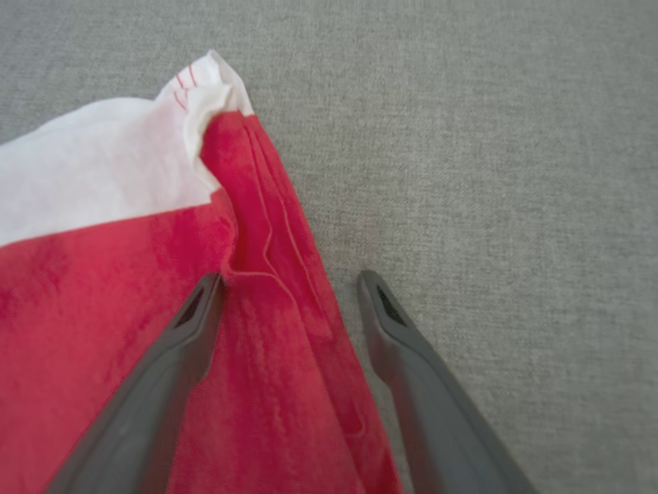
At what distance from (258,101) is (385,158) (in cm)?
4.7

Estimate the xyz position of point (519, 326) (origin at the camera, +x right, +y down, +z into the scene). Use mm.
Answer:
(52, 22, 93)

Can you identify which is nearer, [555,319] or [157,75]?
[555,319]

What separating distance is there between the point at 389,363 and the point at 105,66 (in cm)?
14.5

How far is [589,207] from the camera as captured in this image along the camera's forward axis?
0.10 meters

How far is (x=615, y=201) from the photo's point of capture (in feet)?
0.34

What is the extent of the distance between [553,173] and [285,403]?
10.3 centimetres

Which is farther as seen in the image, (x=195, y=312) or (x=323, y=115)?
(x=323, y=115)

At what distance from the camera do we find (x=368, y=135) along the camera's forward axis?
110 millimetres

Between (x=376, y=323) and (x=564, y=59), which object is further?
(x=564, y=59)

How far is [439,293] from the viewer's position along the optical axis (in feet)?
0.31

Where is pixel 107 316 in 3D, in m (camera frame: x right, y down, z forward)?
(-0.065, 0.020, 0.091)

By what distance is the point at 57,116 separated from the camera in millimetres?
115

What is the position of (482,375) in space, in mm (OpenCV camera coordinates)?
(41, 34, 89)

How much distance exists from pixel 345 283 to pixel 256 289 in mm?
26

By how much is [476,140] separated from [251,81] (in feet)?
0.25

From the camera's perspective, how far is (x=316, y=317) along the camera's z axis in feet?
0.31

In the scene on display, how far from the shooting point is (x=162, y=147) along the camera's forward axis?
0.11 m

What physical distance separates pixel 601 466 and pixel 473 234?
0.225 ft

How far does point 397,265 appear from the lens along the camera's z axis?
9.7cm

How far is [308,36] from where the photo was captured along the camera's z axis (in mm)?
124
